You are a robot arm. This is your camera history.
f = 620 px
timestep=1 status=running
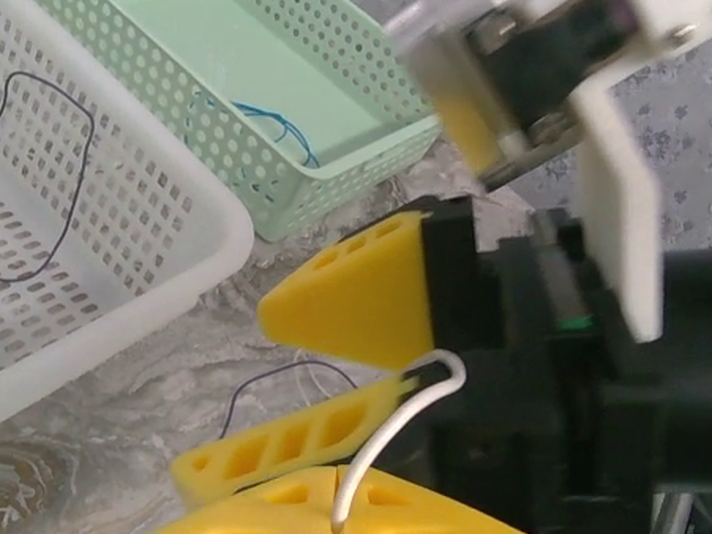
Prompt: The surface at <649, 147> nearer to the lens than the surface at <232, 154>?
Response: No.

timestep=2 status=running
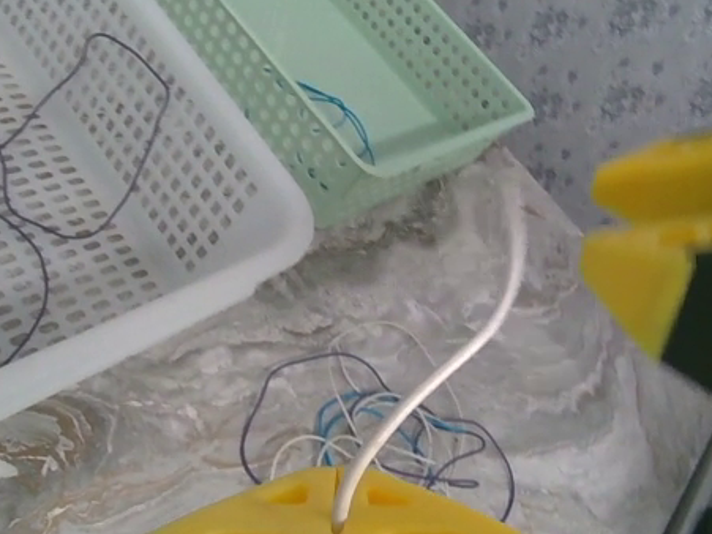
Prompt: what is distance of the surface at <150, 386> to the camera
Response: 34 cm.

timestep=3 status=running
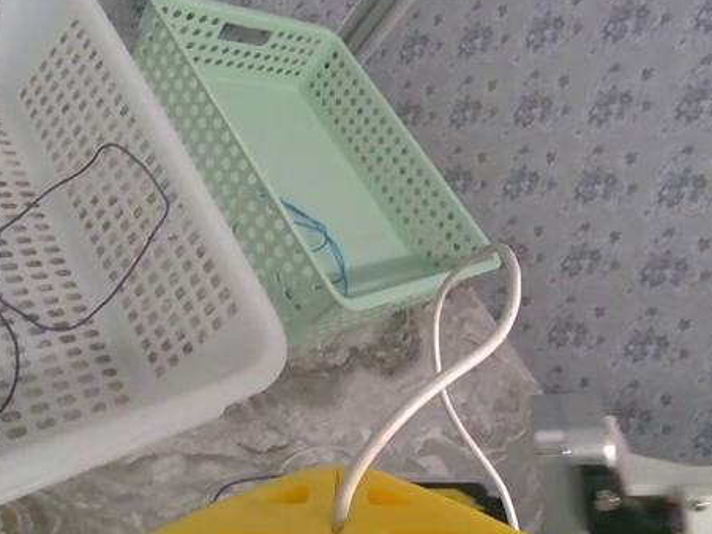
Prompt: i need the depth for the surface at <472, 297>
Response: 72 cm.

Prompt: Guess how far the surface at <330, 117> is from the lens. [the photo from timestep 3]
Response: 73 cm.

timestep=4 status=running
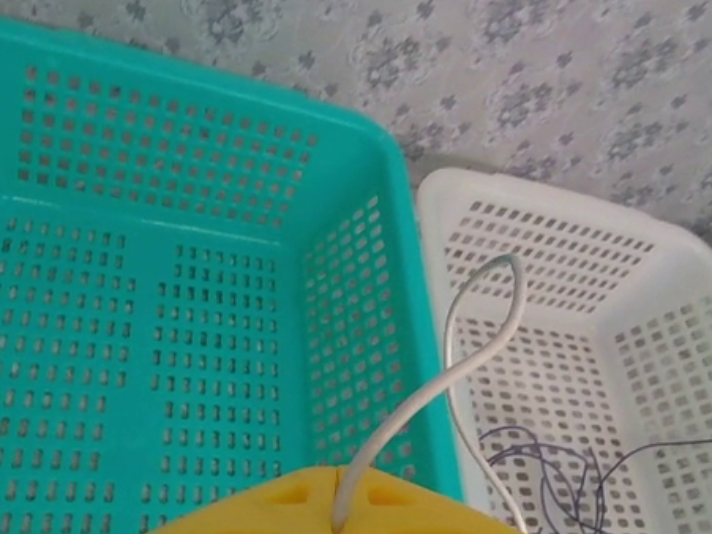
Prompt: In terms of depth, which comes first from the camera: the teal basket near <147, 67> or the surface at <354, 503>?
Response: The surface at <354, 503>.

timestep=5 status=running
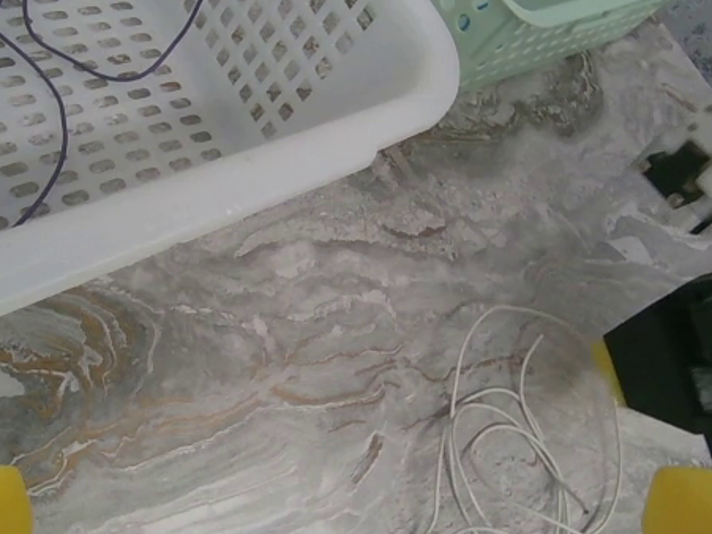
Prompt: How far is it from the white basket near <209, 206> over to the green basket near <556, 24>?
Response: 23 cm.

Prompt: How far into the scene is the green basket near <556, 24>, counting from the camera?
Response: 30 cm.

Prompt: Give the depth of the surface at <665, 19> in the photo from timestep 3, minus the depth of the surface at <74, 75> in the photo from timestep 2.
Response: 25 cm.

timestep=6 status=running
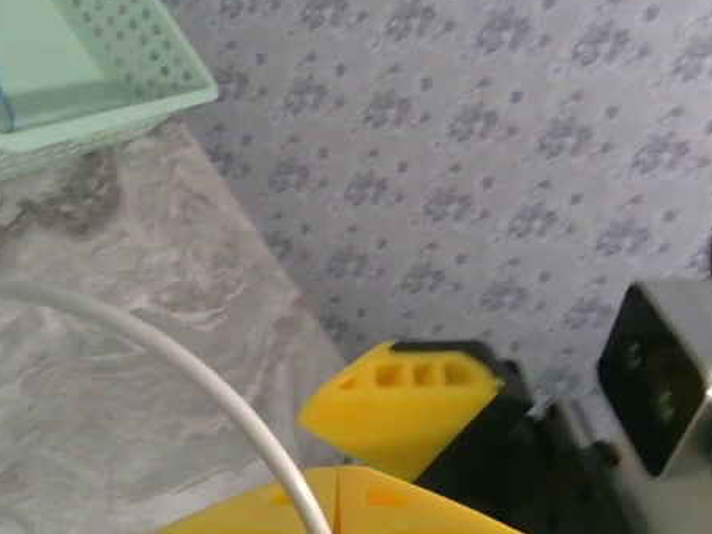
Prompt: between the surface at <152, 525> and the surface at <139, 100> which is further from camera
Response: The surface at <139, 100>.

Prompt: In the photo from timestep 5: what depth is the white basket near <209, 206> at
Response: 15 cm.

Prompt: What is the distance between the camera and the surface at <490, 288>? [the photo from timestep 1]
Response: 19 cm.

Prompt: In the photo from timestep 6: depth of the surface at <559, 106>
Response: 59 cm.

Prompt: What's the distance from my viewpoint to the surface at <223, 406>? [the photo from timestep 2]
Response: 36 cm.

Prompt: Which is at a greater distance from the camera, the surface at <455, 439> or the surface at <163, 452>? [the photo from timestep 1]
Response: The surface at <163, 452>.

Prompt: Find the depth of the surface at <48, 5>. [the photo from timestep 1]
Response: 50 cm.

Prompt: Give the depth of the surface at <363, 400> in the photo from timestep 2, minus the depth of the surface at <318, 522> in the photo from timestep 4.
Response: 34 cm.

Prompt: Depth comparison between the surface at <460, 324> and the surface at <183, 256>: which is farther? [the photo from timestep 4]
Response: The surface at <460, 324>.

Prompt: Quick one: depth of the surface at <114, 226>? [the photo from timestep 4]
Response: 38 cm.

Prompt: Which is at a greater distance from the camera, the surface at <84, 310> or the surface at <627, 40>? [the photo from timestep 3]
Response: The surface at <627, 40>.

